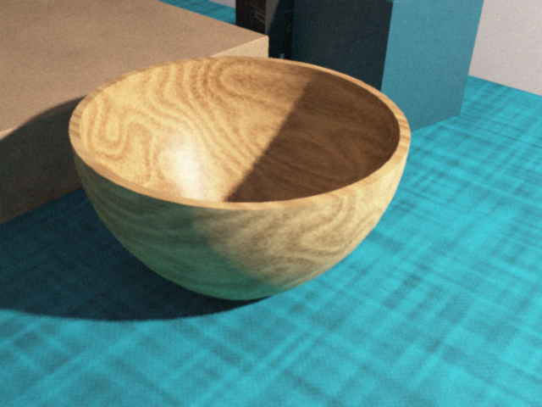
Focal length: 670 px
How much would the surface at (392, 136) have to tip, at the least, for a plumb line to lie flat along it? 4 degrees
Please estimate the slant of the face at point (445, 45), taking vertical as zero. 0 degrees
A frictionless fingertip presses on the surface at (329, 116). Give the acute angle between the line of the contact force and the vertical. 74 degrees
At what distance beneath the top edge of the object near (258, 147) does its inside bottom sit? 0.06 meters
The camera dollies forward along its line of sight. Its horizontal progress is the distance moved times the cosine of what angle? 33 degrees
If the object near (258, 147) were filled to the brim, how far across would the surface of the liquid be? 0.12 meters
